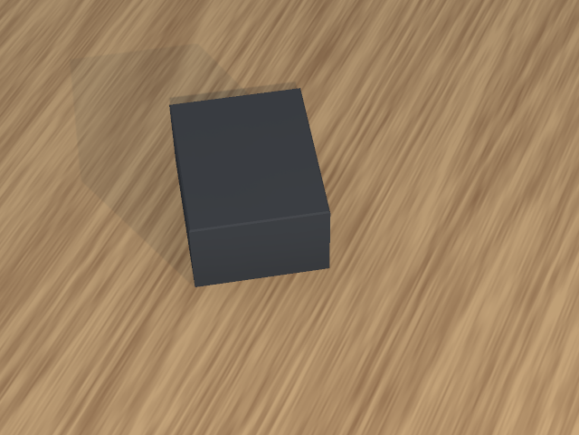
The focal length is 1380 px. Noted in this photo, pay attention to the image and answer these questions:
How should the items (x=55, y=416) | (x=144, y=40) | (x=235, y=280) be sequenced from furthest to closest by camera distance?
(x=144, y=40) → (x=235, y=280) → (x=55, y=416)

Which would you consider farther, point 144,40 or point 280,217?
point 144,40

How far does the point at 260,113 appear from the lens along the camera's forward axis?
0.711 m

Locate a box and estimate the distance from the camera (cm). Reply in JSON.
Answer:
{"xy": [251, 188], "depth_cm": 67.9}

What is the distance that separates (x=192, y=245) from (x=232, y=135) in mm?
66

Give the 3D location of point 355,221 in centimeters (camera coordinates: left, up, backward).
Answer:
(-3.5, -0.2, -72.4)

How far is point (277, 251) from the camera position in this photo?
686 mm

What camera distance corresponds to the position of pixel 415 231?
2.360 feet

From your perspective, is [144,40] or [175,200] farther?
[144,40]

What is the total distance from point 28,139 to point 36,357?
0.479ft

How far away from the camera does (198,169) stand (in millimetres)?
687

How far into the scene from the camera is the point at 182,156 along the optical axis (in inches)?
27.27

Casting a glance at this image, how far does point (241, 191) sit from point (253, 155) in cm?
2.4

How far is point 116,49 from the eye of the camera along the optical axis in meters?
0.808

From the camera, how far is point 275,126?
0.705 metres

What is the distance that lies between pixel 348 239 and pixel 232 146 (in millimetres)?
79

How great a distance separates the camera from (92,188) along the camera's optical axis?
29.15 inches

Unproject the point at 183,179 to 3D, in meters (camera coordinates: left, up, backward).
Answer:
(0.053, 0.019, -0.683)
